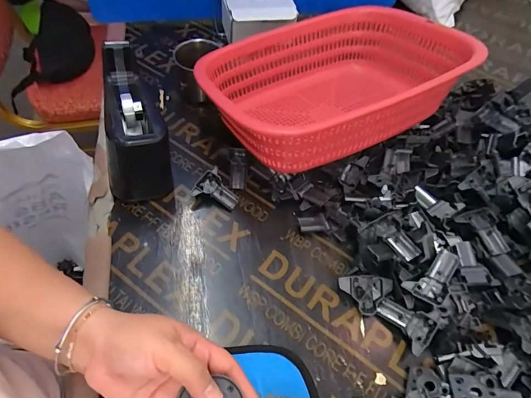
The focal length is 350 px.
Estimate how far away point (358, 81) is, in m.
0.433
